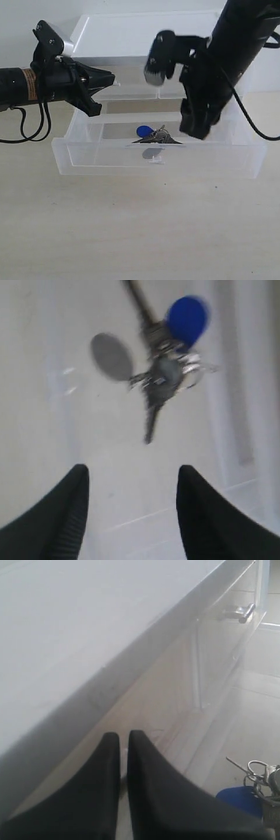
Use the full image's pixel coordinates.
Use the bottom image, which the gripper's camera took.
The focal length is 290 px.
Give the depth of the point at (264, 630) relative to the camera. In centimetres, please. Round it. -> about 57 centimetres
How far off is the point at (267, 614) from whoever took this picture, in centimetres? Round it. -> about 62 centimetres
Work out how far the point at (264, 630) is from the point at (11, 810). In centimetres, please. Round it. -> about 58 centimetres
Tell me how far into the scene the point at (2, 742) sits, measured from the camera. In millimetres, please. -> about 93 millimetres
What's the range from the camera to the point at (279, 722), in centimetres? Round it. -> about 39 centimetres
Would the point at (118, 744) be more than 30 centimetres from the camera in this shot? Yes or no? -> no
